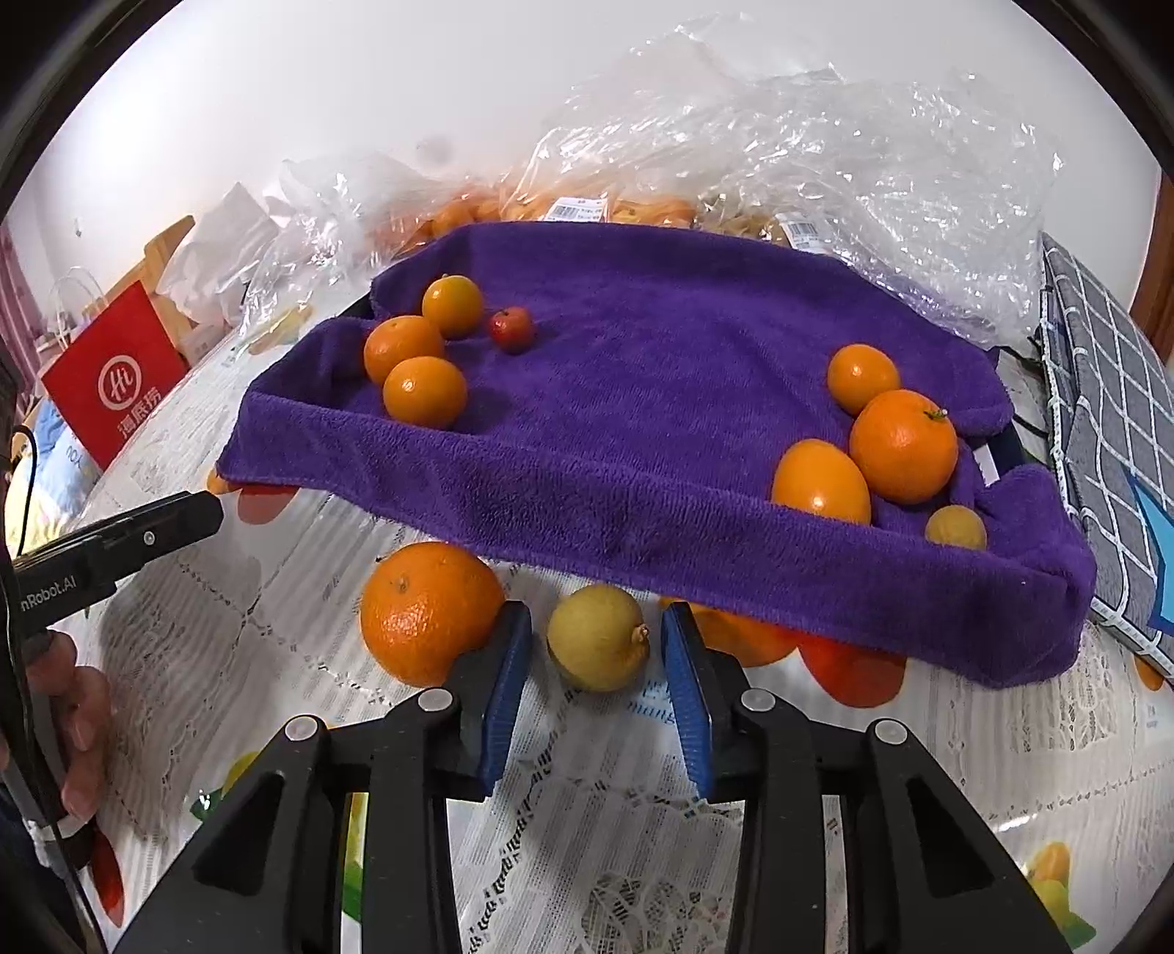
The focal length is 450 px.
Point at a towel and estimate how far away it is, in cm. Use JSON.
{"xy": [596, 481], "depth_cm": 11.5}
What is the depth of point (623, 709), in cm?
11.3
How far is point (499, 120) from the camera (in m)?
0.339
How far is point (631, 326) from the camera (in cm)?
22.2
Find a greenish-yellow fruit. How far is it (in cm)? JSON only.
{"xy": [596, 634], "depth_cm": 10.6}
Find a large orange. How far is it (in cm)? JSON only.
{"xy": [430, 604], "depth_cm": 10.3}
